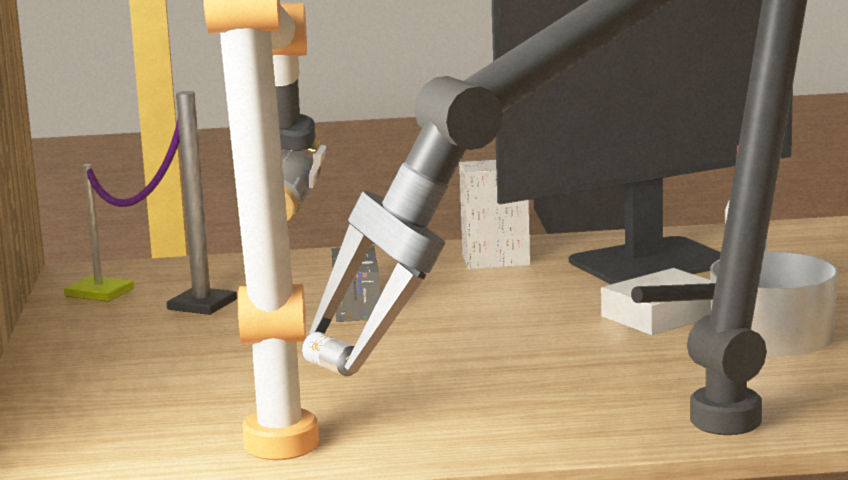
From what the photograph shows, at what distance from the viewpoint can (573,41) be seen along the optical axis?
1787 millimetres

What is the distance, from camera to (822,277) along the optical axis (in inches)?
93.48

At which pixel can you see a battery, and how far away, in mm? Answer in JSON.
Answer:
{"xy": [328, 352], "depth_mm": 1783}

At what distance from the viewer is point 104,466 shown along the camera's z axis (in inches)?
79.72

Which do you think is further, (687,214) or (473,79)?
(687,214)

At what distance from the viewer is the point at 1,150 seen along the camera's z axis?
250.7 centimetres

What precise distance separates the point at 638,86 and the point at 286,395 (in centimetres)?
87.3

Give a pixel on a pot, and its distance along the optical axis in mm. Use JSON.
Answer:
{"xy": [776, 309], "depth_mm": 2266}

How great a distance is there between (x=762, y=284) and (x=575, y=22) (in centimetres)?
76.6

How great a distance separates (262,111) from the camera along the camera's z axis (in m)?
1.840

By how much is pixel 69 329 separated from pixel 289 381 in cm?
61.2

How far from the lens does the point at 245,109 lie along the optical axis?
183.5cm

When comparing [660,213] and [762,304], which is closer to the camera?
[762,304]

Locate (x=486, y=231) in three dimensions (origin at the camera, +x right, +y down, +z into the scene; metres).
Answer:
(0.098, -0.013, 2.698)

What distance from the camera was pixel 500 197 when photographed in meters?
2.556

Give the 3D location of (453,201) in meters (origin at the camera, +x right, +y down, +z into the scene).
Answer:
(0.096, -0.126, 5.617)

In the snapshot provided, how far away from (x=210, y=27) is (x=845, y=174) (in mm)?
4291

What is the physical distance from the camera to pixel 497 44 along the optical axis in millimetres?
2493
